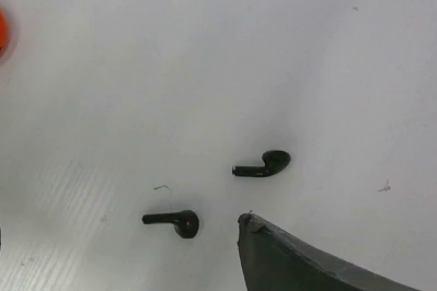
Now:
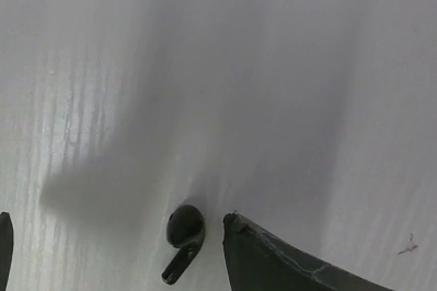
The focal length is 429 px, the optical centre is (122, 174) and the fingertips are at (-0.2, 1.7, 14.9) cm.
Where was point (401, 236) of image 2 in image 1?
[379, 179]
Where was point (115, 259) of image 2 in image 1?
[202, 157]
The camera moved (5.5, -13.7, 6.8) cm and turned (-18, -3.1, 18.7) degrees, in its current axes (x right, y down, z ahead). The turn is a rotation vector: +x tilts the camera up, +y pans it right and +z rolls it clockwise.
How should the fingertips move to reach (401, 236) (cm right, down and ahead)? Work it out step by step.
In image 1: (379, 179)
Lens distortion: small
With the camera's turn undone = (379, 179) rotated by (18, 3.1, -18.7) degrees = (397, -59)
Disparity in y = -59 − 236 = -295 px
Pixels from centre = -59 − 174 = -233 px
Depth = (focal length × move down − pixels from centre × move ahead) ÷ disparity = (429 × (-13.7) − (-233) × 6.8) ÷ (-295) = (-5877.3 − (-1584.4)) ÷ (-295) = -4292.9 ÷ (-295) = 14.6 cm
Right of the camera = (x − centre x) × depth ÷ focal length = (401 − 122) × 14.6 ÷ 429 = 9.5 cm
Down from the camera = (y − centre y) × depth ÷ focal length = (236 − 174) × 14.6 ÷ 429 = 2.1 cm
Offset = (right, down, depth) − fingertips = (9.5, 2.1, 14.6) − (-0.2, 1.7, 14.9) = (9.7, 0.4, -0.3) cm
Is that point where the fingertips would close? no
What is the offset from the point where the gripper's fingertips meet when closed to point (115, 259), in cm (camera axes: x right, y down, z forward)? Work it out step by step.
In image 1: (202, 157)
Lens distortion: small
With the camera's turn undone = (202, 157) rotated by (18, 3.1, -18.7) degrees = (199, -15)
Disparity in y = -15 − 259 = -274 px
Pixels from centre = -15 − 174 = -189 px
Depth = (focal length × move down − pixels from centre × move ahead) ÷ disparity = (429 × (-13.7) − (-189) × 6.8) ÷ (-274) = (-5877.3 − (-1285.2)) ÷ (-274) = -4592.1 ÷ (-274) = 16.8 cm
Right of the camera = (x − centre x) × depth ÷ focal length = (115 − 122) × 16.8 ÷ 429 = -0.3 cm
Down from the camera = (y − centre y) × depth ÷ focal length = (259 − 174) × 16.8 ÷ 429 = 3.3 cm
Offset = (right, down, depth) − fingertips = (-0.3, 3.3, 16.8) − (-0.2, 1.7, 14.9) = (-0.1, 1.6, 1.9) cm
Is that point where the fingertips would close? no
